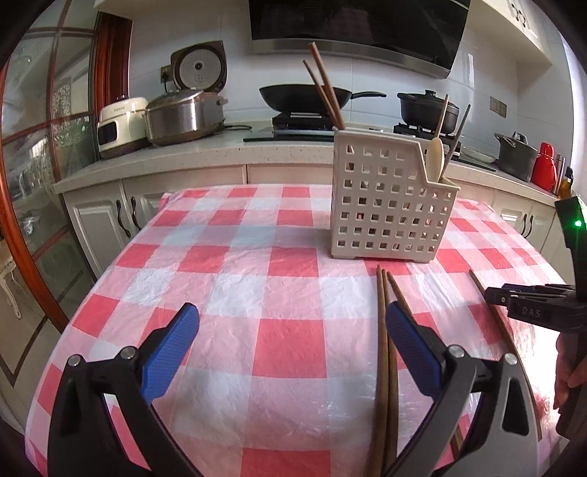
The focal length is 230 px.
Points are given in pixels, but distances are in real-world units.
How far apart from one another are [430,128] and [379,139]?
2.103ft

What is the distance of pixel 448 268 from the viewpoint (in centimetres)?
25.0

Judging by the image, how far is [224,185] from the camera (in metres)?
0.509

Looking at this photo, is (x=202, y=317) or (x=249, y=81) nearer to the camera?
(x=202, y=317)

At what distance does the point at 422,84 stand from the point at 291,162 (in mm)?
950

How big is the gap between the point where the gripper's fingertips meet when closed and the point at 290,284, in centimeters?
10.5

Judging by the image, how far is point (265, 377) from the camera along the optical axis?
0.147 meters

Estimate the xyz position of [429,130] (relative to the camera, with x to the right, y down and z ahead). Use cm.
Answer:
(48.5, -39.2, 62.4)

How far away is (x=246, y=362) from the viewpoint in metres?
0.157

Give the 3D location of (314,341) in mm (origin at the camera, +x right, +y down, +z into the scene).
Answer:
(18, 83, 176)

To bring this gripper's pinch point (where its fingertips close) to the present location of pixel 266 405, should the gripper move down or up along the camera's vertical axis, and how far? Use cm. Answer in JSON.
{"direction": "down", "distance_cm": 7.9}

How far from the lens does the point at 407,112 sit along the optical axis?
638 millimetres

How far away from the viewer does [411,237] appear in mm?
243

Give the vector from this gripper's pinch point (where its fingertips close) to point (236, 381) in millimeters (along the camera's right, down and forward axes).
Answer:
(-42, 69, 12)

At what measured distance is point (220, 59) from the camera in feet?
2.232

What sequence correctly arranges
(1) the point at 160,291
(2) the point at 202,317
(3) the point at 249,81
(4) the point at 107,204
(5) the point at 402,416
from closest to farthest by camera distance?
(5) the point at 402,416
(2) the point at 202,317
(1) the point at 160,291
(4) the point at 107,204
(3) the point at 249,81

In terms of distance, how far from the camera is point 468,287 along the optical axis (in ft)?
0.709

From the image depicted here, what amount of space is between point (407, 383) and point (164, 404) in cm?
18.6

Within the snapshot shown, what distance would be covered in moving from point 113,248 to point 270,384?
79.0 cm

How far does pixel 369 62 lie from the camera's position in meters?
0.757

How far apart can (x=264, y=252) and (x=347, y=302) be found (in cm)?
12.3

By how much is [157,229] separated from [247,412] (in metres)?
0.324

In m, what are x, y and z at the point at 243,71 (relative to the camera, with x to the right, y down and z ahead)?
(-0.225, -0.775, 0.800)

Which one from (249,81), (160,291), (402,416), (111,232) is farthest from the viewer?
(249,81)

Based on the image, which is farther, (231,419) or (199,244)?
(199,244)

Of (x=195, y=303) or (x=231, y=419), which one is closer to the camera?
(x=231, y=419)

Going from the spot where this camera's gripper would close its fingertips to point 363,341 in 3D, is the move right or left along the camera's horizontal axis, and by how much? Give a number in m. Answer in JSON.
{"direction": "right", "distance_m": 0.061}
